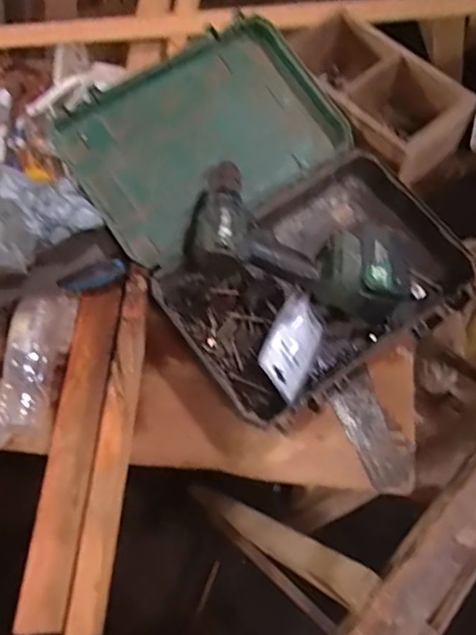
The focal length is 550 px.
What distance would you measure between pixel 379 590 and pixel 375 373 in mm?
259

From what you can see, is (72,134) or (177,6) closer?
(72,134)

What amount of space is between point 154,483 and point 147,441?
0.807 m

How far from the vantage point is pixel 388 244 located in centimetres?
70.8

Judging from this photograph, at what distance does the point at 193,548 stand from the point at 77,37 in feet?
3.696

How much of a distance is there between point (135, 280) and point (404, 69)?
1.715 feet

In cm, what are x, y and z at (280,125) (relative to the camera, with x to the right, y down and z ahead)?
(6.2, -28.1, 81.6)

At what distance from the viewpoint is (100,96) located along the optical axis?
770 millimetres

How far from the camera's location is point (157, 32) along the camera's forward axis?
3.134ft

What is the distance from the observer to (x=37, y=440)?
702 millimetres

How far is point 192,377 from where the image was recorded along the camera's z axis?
28.56 inches

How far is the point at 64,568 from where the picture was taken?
0.600 metres

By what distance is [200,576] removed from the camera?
4.251 feet

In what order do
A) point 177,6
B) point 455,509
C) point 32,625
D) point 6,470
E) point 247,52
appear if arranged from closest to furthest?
1. point 32,625
2. point 455,509
3. point 247,52
4. point 177,6
5. point 6,470

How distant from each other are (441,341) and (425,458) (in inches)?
7.14

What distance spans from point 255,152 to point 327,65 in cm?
25.5

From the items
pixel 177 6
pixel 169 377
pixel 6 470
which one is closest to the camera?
pixel 169 377

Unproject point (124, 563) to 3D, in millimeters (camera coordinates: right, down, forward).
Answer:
(-282, 614, 1366)

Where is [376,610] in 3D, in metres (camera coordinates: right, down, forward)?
(0.146, 0.310, 0.585)

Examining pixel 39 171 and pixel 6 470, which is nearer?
pixel 39 171

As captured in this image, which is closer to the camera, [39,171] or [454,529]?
[454,529]

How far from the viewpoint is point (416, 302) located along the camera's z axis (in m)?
0.781

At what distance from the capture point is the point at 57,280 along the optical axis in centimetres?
73.6
